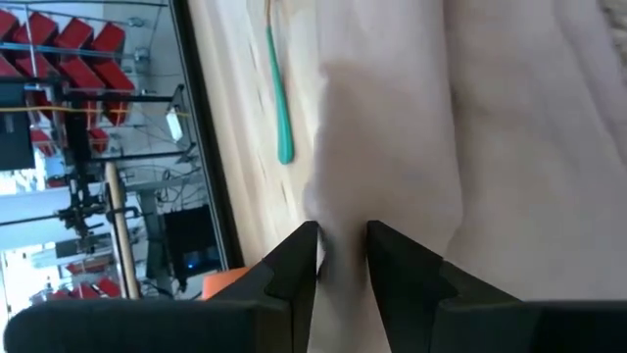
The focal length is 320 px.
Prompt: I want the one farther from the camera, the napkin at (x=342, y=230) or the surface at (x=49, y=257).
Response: the surface at (x=49, y=257)

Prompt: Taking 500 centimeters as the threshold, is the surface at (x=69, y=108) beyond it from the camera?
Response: no

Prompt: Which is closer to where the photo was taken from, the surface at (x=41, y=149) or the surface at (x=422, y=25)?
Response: the surface at (x=422, y=25)

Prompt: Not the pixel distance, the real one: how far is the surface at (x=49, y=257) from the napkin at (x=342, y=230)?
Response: ~330.7 centimeters

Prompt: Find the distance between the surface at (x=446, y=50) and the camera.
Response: ~14.9 centimeters

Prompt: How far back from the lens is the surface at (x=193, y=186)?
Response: ~255.5 centimeters

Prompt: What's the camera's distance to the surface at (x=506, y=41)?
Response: ~12.8 centimeters

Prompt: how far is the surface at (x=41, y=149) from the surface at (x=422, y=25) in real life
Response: ~286.8 centimeters

